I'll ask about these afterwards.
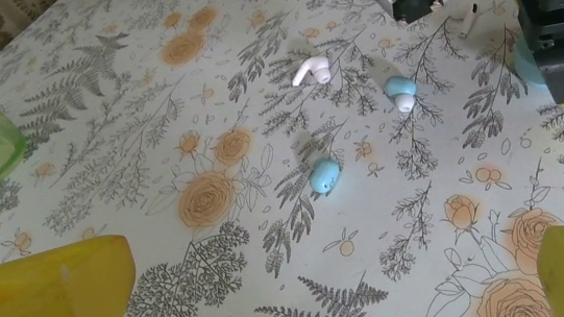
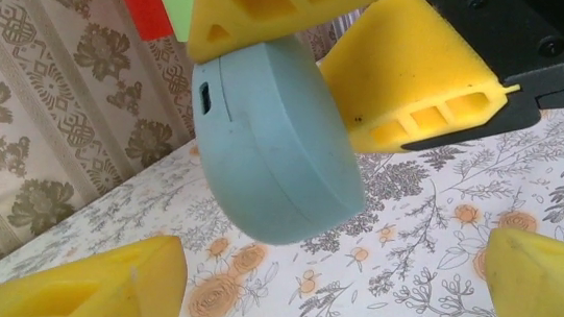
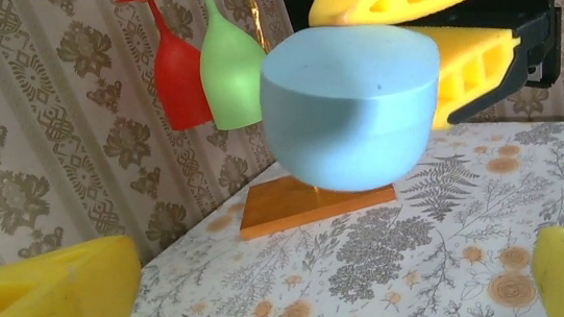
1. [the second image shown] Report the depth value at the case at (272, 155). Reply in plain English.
The camera is 8 cm from the case at (272, 155).
